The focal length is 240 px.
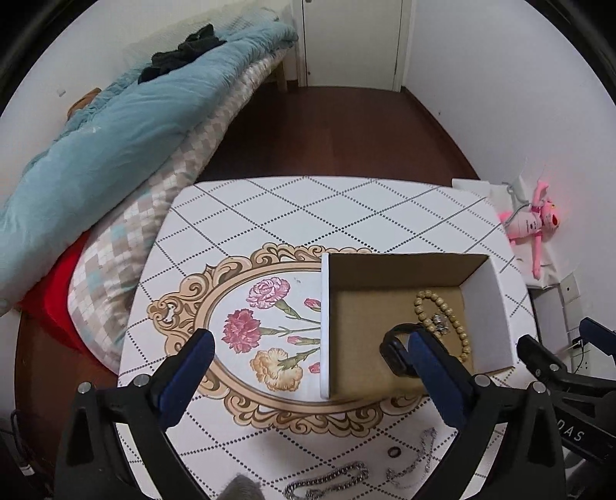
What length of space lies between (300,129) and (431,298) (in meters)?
1.30

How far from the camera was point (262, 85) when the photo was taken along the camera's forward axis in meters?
1.62

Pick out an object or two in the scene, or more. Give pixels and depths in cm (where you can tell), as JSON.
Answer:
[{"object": "blue quilt", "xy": [116, 135]}, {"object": "black watch", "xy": [397, 354], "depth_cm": 18.9}, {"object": "open cardboard box", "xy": [487, 304], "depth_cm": 19.1}, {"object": "wooden bead bracelet", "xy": [443, 308]}, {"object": "table", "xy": [308, 208], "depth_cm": 31.7}]

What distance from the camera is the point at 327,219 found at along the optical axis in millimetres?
307

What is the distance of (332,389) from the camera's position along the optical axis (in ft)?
0.66

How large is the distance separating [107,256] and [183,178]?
0.22 m

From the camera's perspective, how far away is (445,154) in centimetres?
112.5

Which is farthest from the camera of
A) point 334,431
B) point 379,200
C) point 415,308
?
point 379,200

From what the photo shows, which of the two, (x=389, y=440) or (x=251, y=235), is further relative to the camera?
(x=251, y=235)

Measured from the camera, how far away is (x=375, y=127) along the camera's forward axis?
1248 mm

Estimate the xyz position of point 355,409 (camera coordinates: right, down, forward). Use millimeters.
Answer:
(43, 142, 191)

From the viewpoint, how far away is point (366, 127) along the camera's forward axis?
4.070ft

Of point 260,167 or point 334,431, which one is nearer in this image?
point 334,431

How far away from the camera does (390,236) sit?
0.952 feet

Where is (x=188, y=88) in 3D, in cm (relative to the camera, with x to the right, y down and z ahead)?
(-27.6, -39.2, 37.4)

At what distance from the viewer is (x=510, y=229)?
556mm

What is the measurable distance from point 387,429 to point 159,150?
1.772 feet

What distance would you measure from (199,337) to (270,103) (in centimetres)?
186.5
